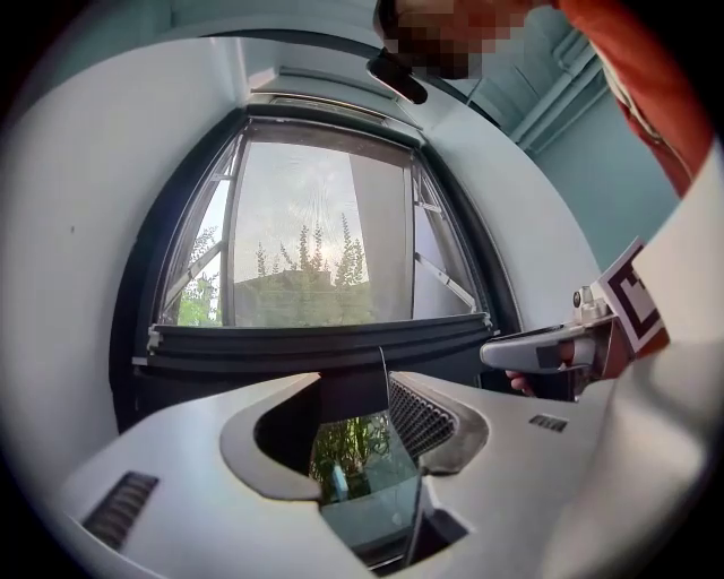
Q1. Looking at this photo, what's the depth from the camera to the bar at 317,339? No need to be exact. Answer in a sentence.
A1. The distance from the camera to the bar at 317,339 comes out to 0.22 m.

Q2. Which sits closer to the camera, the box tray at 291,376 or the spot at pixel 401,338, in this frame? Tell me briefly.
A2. I can't find the box tray in this picture.

